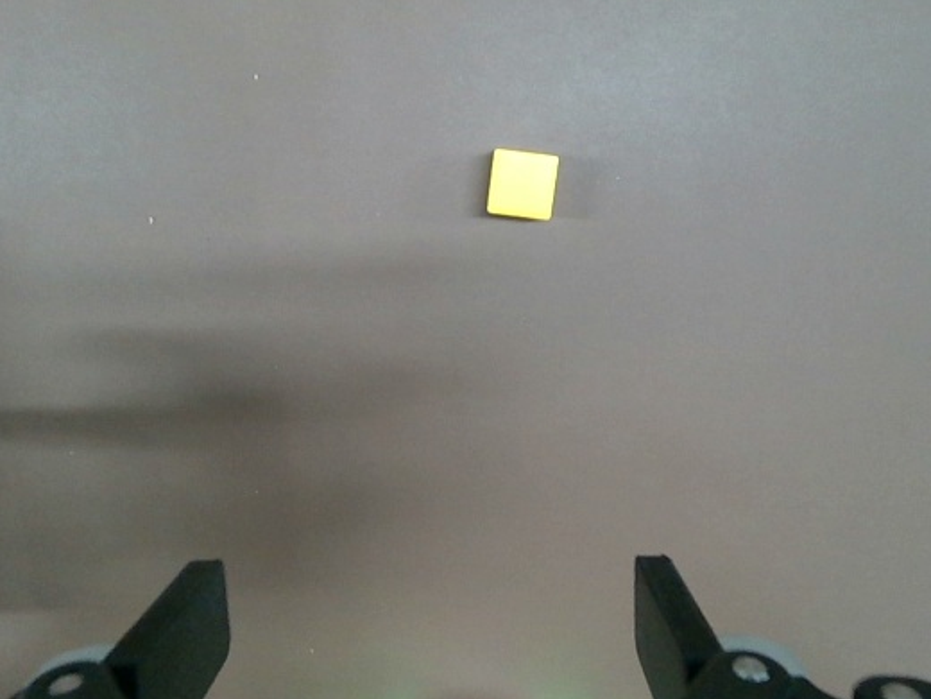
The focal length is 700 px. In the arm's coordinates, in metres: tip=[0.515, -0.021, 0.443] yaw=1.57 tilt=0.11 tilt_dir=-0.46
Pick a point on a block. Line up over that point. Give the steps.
Block: at (523, 183)
Going straight down, the gripper lands at: (483, 277)
Gap right in the image ≈ 0.033 m
Gap up in the image ≈ 0.080 m
Image right, in the arm's axes = (cos(yaw), sin(yaw)) = (cos(1.57), sin(1.57)) = (0.001, 1.000)
Image up, in the arm's axes = (-sin(yaw), cos(yaw)) = (-1.000, 0.001)
Move = gap right × image right + gap up × image up = 0.033 × (0.001, 1.000) + 0.080 × (-1.000, 0.001) = (-0.080, 0.033) m
Goal = tip + move = (0.515, -0.021) + (-0.080, 0.033) = (0.435, 0.012) m
Length of the move = √((-0.080)² + 0.033²) = 0.087 m
Lined up to begin with (within 0.02 m)? 0.087 ≥ 0.02, so no
